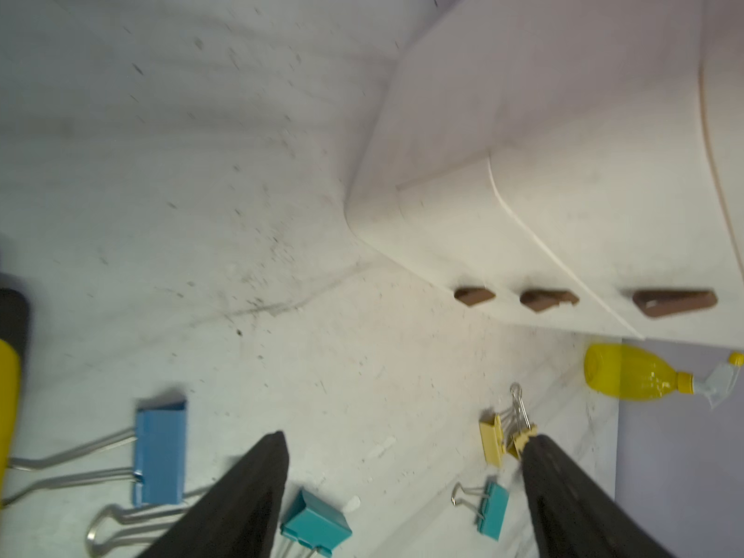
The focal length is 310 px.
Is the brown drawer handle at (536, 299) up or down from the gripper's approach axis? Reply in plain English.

In gripper coordinates, the vertical direction toward the brown drawer handle at (536, 299) is down.

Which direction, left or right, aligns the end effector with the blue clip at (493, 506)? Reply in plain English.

Relative to my fingers, the blue clip at (493, 506) is on my right.

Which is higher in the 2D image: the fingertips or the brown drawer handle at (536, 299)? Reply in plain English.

In the 2D image, the brown drawer handle at (536, 299) appears higher than the fingertips.

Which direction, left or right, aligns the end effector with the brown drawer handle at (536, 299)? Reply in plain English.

Relative to my fingers, the brown drawer handle at (536, 299) is on my right.

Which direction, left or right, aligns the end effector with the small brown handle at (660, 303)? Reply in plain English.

Relative to my fingers, the small brown handle at (660, 303) is on my right.

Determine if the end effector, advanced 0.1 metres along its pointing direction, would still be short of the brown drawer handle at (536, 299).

yep

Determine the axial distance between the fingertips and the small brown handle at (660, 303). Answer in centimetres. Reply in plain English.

The fingertips would draw level with the small brown handle at (660, 303) after a forward move of 10.0 centimetres.

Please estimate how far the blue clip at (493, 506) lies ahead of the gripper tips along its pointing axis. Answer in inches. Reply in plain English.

The approach depth from the fingertips to the blue clip at (493, 506) is about 6.0 inches.

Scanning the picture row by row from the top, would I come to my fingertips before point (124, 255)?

Nope.

